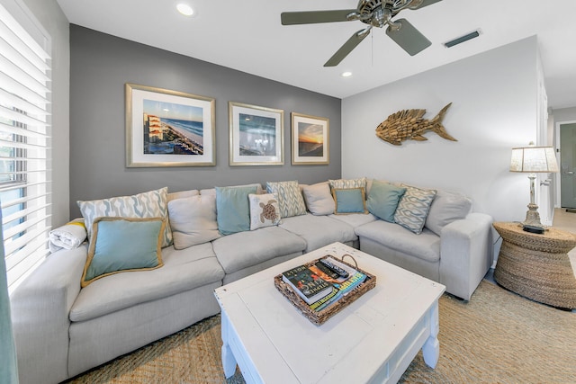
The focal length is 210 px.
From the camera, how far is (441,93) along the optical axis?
259 cm

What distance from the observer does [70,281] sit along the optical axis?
3.74 feet

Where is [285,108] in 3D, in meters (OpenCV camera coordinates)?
(-0.03, -1.25, 3.14)

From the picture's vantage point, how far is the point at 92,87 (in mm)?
1906

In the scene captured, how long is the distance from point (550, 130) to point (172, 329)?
7.22 meters

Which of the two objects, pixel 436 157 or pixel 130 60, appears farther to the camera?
pixel 436 157

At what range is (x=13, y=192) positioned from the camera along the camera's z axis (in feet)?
4.42

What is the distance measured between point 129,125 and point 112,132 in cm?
15

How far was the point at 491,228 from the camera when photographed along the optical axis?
2248 mm

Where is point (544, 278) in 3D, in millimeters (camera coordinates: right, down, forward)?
(2114, 713, 1730)

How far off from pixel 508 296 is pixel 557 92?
3.93 m

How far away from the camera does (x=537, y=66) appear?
205 cm

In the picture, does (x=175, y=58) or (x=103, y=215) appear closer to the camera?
(x=103, y=215)

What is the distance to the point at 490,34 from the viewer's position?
1.96 m

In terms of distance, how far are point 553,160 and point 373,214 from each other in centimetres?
160

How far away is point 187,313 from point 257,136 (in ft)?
7.14

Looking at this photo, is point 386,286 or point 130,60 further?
point 130,60

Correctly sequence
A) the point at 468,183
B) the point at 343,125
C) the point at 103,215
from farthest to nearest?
the point at 343,125
the point at 468,183
the point at 103,215

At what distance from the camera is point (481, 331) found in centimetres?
150

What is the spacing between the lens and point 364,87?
129 inches

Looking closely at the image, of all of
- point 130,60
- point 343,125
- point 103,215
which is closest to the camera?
point 103,215

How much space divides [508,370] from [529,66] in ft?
8.51

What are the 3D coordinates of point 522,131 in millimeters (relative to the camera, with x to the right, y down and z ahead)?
(2339, -602, 2092)
